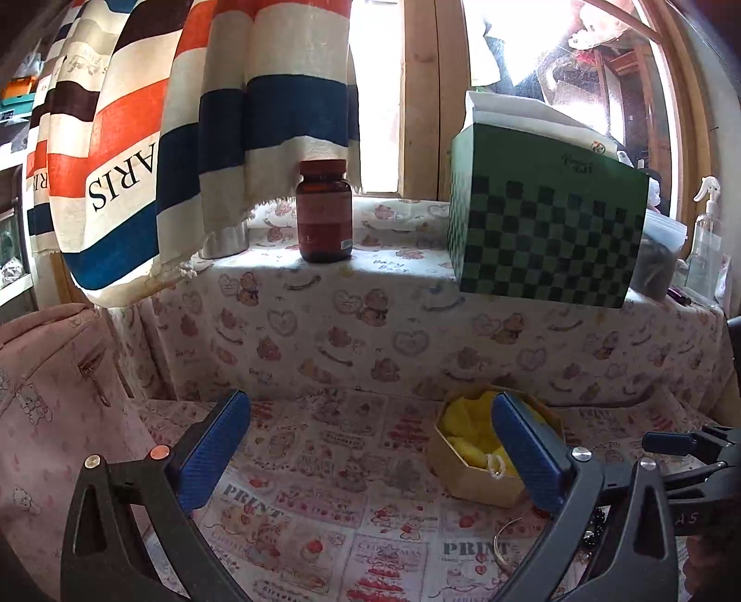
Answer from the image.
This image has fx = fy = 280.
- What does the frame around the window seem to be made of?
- It seems to be made of wood.
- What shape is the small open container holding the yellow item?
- Roughly octagonal
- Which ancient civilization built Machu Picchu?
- The Inca
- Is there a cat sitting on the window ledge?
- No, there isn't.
- How wide is the brown bottle at x=324, y=213 where the fingers would close on it?
- 5.4 centimeters or so.
